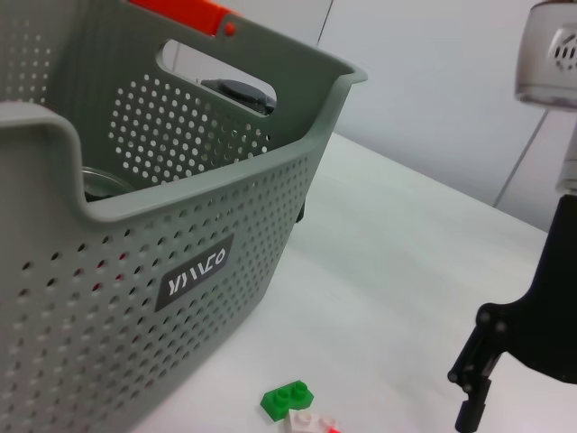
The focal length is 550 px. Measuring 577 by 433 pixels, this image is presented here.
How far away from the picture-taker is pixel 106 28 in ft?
1.476

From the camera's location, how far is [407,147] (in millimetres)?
950

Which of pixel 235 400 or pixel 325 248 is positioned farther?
pixel 325 248

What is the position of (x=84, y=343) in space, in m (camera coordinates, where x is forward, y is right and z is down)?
(0.208, -0.075, 0.046)

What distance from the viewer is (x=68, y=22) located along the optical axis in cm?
43.5

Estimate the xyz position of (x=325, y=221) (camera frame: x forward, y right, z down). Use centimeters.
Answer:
(61.2, 4.8, 0.2)

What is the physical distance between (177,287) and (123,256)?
0.052 meters

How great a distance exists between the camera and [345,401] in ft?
1.202

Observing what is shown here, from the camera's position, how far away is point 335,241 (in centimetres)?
57.7

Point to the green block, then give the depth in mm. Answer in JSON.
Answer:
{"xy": [288, 396], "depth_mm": 339}

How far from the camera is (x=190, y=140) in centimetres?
45.9

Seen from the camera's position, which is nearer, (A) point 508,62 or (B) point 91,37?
(B) point 91,37

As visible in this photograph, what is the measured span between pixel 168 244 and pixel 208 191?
0.096 feet

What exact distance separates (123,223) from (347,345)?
10.93 inches

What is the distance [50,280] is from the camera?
17.6cm

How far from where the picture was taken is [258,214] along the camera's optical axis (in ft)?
0.987

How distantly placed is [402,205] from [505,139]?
0.261 metres

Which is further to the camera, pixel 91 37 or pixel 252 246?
pixel 91 37

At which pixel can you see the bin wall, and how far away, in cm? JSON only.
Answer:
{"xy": [180, 225], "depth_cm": 22.5}
